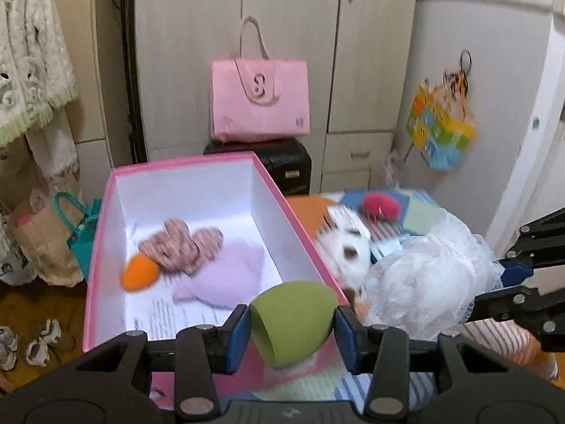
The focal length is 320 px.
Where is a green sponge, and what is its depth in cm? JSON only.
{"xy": [292, 323], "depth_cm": 14.5}
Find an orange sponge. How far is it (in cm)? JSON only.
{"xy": [139, 273], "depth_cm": 35.3}
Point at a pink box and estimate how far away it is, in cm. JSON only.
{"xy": [216, 160], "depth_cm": 43.0}
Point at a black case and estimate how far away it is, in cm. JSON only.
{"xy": [285, 160], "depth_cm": 101.6}
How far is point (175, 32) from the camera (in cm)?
83.6
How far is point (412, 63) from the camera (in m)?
1.154
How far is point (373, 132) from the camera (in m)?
1.321
